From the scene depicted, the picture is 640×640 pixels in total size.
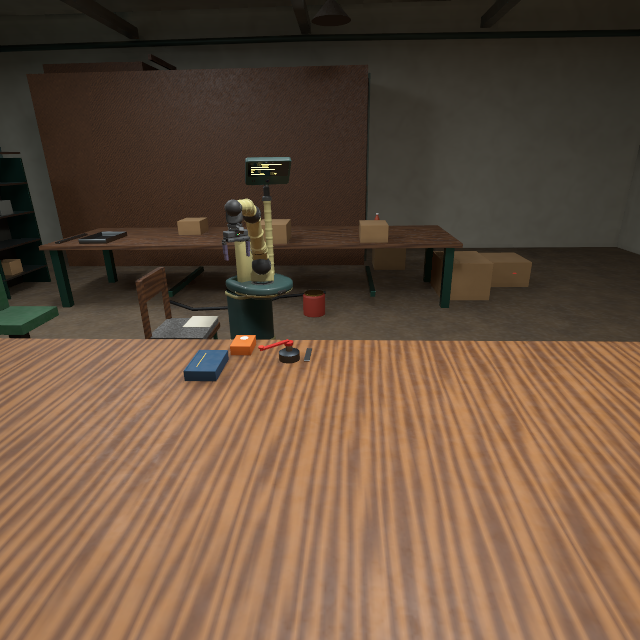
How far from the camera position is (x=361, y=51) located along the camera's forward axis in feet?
24.776

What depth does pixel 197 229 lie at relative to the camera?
226.20 inches

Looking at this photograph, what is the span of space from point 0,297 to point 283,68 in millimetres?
5004

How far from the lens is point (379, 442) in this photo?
1457 millimetres

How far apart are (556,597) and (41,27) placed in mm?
10391

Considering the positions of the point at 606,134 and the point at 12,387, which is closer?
the point at 12,387

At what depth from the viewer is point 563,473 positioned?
130.2cm

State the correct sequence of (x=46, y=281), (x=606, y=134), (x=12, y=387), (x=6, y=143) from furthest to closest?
1. (x=6, y=143)
2. (x=606, y=134)
3. (x=46, y=281)
4. (x=12, y=387)

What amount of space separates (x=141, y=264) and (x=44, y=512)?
699.9cm

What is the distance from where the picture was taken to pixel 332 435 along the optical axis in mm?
1497

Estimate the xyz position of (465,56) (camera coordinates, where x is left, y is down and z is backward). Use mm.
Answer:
(-2516, -4557, -7502)

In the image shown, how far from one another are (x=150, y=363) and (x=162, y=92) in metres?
6.082

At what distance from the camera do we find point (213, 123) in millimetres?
6738

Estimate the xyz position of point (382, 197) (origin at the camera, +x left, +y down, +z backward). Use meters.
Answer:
(-1.210, -2.371, -8.397)

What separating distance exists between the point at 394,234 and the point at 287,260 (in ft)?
7.930

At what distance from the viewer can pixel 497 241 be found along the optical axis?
8585 mm

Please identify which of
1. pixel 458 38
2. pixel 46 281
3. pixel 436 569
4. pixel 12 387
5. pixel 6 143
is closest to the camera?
pixel 436 569

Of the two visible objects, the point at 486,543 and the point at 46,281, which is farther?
the point at 46,281

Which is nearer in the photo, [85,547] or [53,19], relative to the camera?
[85,547]

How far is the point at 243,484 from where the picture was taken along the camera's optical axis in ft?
4.198

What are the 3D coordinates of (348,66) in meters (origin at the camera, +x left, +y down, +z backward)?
(-0.419, -3.725, -6.374)

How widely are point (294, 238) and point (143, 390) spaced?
3850 millimetres

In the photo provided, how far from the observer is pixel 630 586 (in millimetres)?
961
